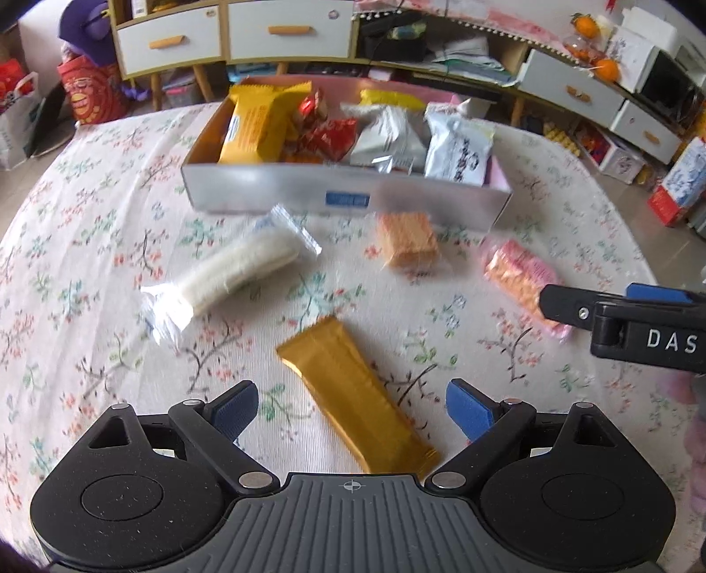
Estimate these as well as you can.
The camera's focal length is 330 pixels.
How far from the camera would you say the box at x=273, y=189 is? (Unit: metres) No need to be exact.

0.22 metres

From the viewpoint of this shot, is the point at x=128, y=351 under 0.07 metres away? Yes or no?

no

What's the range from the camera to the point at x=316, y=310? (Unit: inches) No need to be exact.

8 inches

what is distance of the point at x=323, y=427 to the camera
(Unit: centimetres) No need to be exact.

17 centimetres

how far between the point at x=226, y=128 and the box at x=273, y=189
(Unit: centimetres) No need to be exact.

12 centimetres

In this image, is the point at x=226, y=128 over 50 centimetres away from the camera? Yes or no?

no

